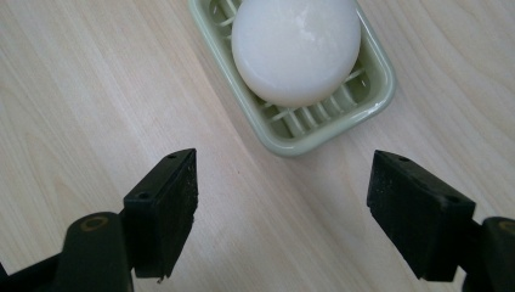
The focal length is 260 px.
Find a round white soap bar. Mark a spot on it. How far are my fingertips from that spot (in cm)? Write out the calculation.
Where the fingertips would meet: pixel (277, 166), depth ≈ 11.2 cm
Round white soap bar: pixel (298, 35), depth ≈ 12.5 cm
Ahead = object depth − fingertip depth = 12.5 − 11.2 = 1.3 cm
Right of the fingertips ≈ 1.1 cm
Down from the fingertips ≈ -6.1 cm
Total distance = √(ahead² + right² + down²) = √(1.3² + 1.1² + (-6.1)²) = 6.3 cm
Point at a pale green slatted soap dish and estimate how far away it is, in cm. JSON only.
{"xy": [292, 130], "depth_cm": 17.4}
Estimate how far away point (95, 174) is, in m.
0.190
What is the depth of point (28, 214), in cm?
19.4
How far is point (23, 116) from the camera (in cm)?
19.4
